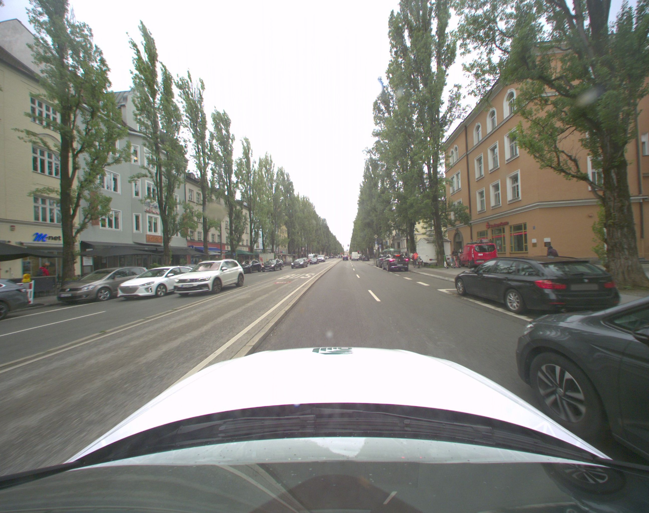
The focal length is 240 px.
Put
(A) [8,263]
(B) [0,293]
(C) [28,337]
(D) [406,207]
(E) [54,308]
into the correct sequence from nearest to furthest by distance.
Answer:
(C) [28,337] → (B) [0,293] → (E) [54,308] → (A) [8,263] → (D) [406,207]

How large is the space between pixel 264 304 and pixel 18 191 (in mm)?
22986

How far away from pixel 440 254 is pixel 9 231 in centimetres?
3348

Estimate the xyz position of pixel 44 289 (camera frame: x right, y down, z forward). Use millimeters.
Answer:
(-15202, 1815, 12981)

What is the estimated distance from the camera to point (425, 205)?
2141 cm

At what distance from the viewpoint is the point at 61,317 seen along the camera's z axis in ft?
25.7

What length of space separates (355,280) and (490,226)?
19.2 m

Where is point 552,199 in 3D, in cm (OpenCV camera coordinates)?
(1738, -428, 1885)

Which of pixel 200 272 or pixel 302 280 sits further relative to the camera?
pixel 302 280

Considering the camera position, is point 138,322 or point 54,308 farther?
point 54,308

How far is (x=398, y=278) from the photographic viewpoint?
15456 millimetres

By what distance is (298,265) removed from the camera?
3519 centimetres

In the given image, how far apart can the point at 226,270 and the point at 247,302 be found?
18.1 ft

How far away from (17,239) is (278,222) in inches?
1669

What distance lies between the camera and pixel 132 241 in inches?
1031

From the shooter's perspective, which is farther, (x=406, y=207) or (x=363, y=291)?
(x=406, y=207)

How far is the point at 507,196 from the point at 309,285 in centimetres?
2193

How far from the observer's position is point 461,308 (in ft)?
22.4

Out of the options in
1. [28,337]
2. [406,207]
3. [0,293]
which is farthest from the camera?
[406,207]

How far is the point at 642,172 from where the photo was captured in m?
22.6

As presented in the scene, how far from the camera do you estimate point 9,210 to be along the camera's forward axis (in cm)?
1670

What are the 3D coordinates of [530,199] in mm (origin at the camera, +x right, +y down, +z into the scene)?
(16527, -4540, 19907)

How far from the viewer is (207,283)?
449 inches
